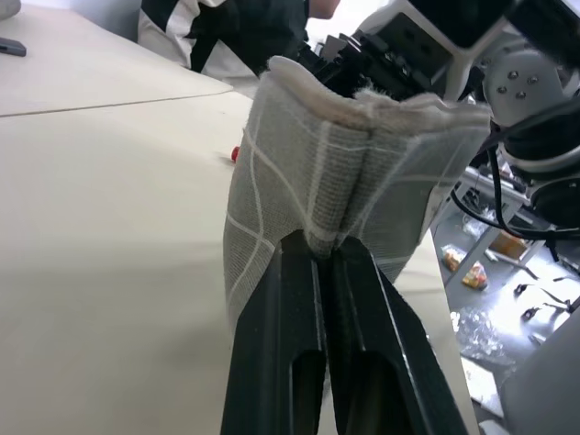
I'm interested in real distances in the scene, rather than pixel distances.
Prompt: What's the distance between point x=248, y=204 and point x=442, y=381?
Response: Around 83 mm.

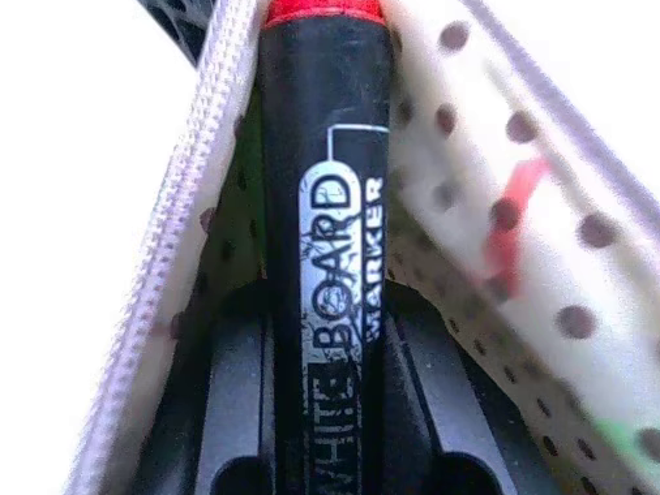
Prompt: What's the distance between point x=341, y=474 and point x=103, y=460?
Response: Around 33 mm.

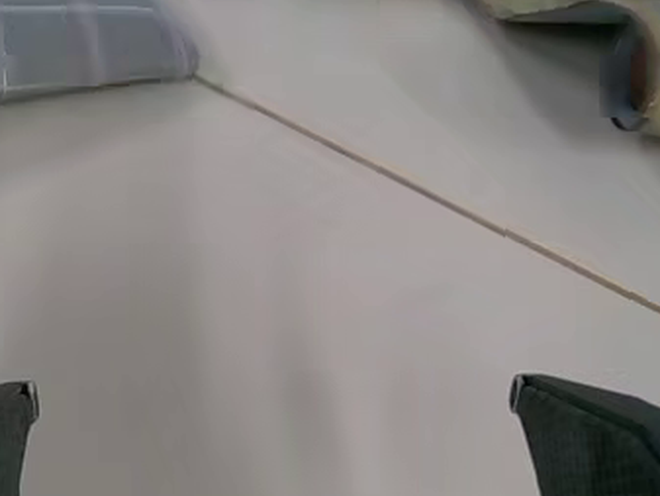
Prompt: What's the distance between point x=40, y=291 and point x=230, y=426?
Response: Around 75 mm.

